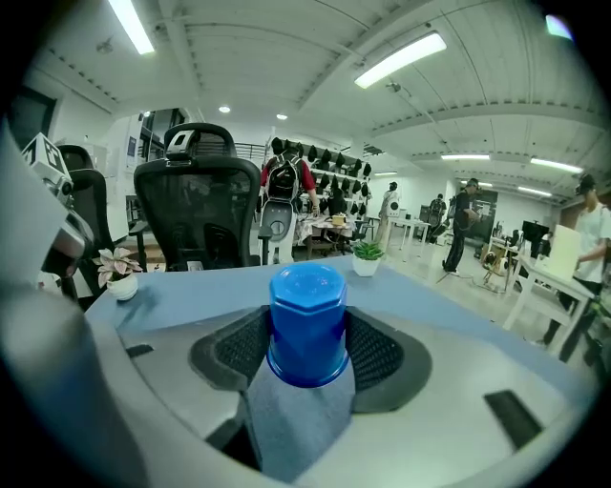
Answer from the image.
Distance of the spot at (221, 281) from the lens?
267 mm
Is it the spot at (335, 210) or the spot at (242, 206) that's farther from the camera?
the spot at (335, 210)
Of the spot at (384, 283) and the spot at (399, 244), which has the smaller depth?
the spot at (384, 283)
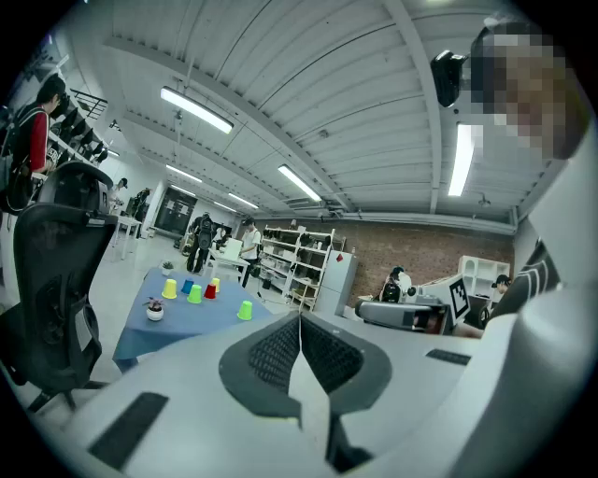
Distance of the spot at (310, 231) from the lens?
4470 mm
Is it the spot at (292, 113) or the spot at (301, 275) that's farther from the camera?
the spot at (301, 275)
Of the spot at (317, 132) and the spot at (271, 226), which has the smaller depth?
the spot at (317, 132)
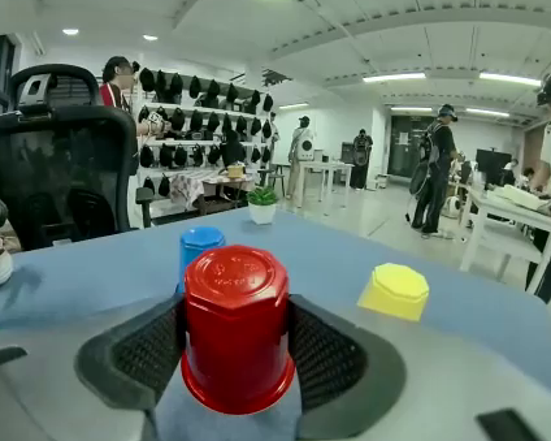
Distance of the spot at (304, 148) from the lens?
3378 mm
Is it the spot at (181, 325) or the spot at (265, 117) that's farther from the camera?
the spot at (265, 117)
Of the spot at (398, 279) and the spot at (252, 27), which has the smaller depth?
the spot at (398, 279)
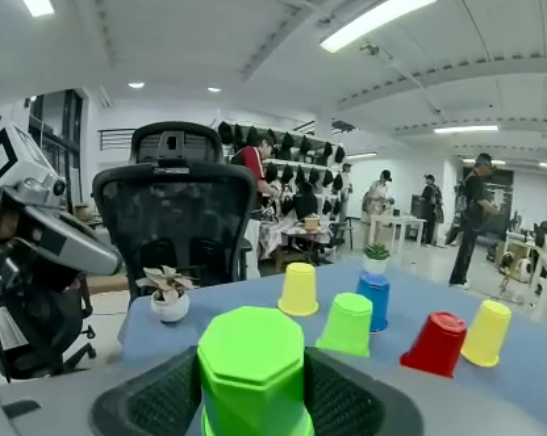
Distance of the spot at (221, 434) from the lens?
63 mm
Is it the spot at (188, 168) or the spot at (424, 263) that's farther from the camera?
the spot at (424, 263)
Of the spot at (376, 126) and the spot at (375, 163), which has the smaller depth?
the spot at (376, 126)
